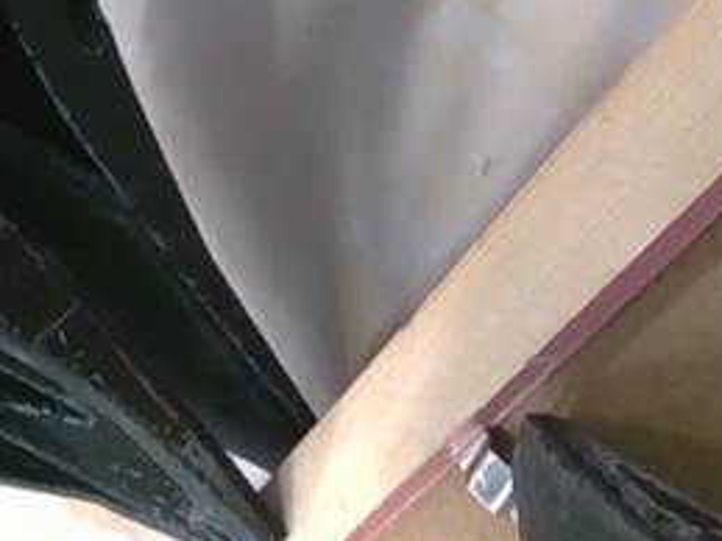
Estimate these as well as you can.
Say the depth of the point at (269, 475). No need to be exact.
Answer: 19 cm
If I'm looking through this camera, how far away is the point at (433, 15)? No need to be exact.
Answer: 17 cm
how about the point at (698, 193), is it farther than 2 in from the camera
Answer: yes
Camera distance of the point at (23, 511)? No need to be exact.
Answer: 29 cm
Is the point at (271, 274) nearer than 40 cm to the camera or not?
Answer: yes
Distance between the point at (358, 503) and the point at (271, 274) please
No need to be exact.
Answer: 5 cm
